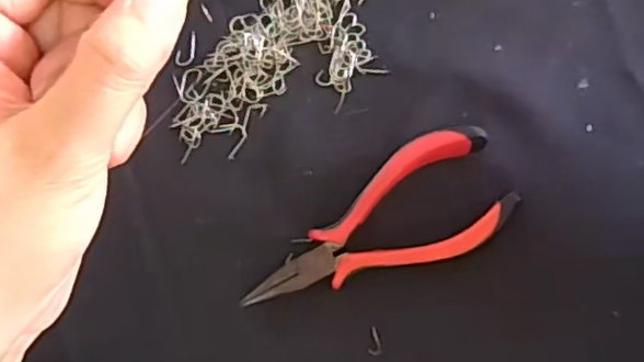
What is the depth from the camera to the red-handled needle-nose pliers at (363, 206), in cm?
28.4
